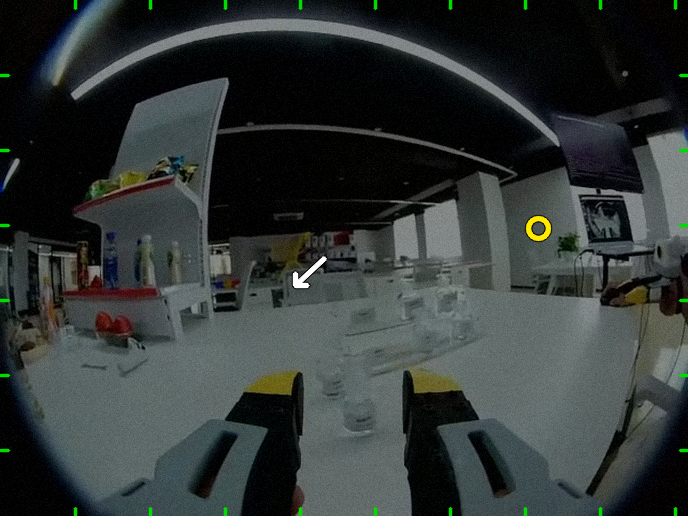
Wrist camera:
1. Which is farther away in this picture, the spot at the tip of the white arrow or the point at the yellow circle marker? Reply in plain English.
The point at the yellow circle marker is further away.
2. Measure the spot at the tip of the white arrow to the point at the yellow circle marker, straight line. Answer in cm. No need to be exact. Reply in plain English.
Approximately 500 centimeters.
